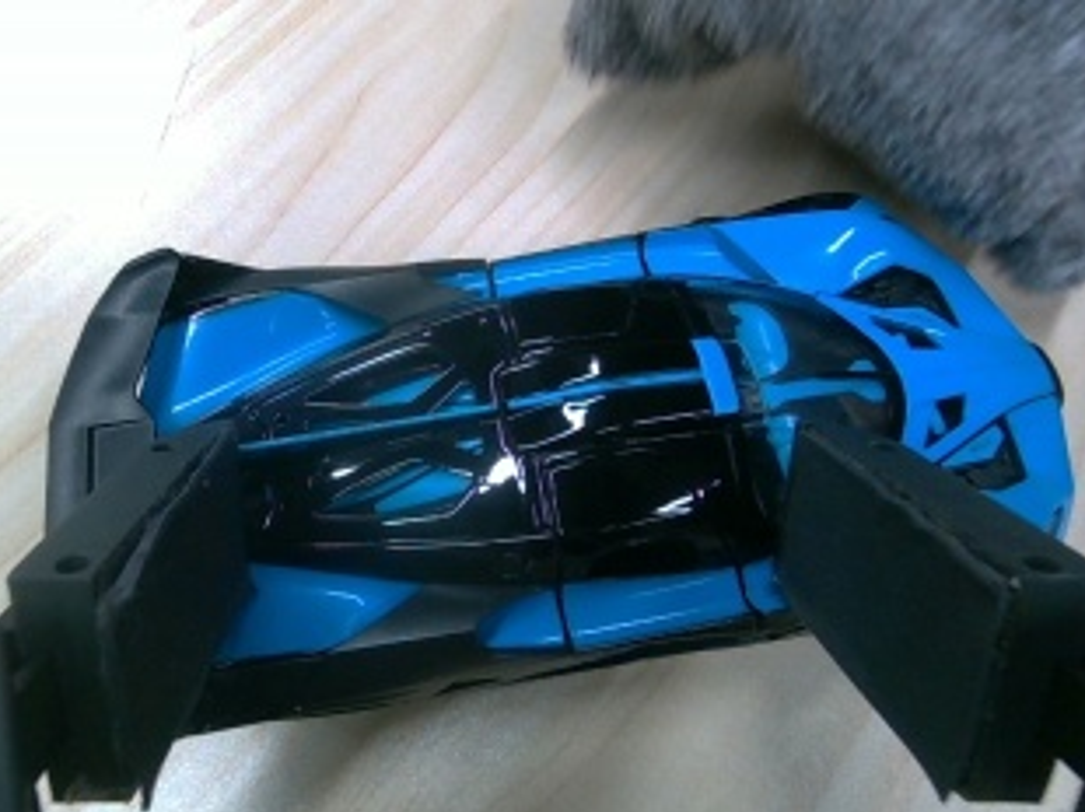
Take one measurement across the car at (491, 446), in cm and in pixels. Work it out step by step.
True span ~ 14.8 cm
Edge pixels: (49, 511), (1046, 366)
Span in pixels = sqrt((1046 - 49)**2 + (511 - 366)**2) = 1007 px
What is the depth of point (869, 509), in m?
0.074
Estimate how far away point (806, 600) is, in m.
0.085
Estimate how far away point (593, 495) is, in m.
0.098
